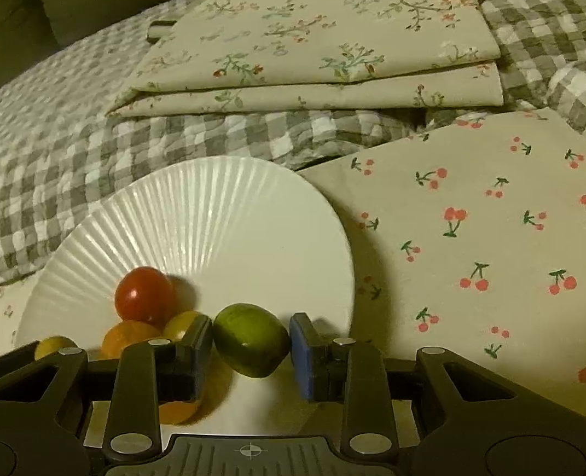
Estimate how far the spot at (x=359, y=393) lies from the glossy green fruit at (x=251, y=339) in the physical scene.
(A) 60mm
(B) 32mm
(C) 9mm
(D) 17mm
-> A
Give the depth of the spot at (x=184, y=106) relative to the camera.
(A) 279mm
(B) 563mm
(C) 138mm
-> A
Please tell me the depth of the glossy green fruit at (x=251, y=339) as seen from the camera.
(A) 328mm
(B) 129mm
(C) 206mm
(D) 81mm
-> B
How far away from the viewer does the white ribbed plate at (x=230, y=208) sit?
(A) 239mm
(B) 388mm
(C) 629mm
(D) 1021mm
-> A
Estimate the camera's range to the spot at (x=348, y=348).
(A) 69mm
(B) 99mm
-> B
